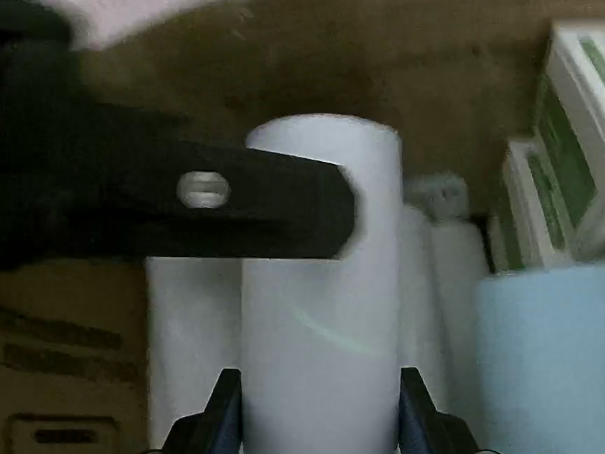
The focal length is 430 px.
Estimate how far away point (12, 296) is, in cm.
13.5
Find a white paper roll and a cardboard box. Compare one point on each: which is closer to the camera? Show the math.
White paper roll: pixel (319, 367), depth ~ 10.0 cm
Cardboard box: pixel (323, 35), depth ~ 12.2 cm
Comparison: 10.0 < 12.2
Closer: white paper roll
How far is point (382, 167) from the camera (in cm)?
10.6
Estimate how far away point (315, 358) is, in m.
0.100
